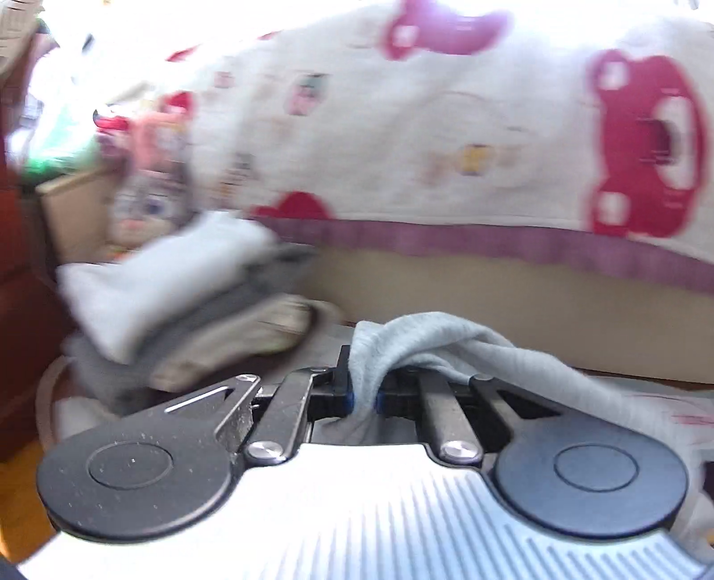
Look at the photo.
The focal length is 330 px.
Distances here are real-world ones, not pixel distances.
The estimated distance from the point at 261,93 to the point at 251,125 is 6.4 centimetres.
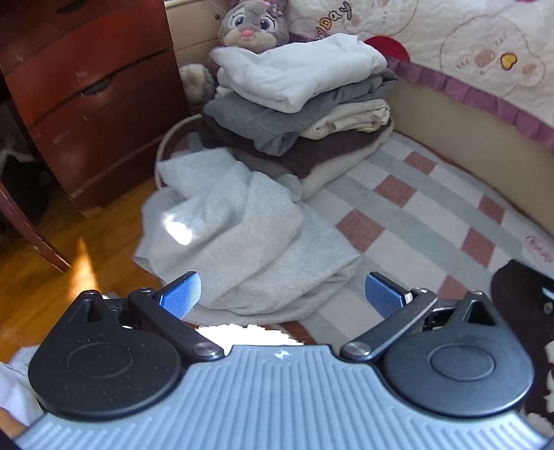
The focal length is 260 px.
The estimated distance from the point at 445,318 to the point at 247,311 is 27.0 centimetres.
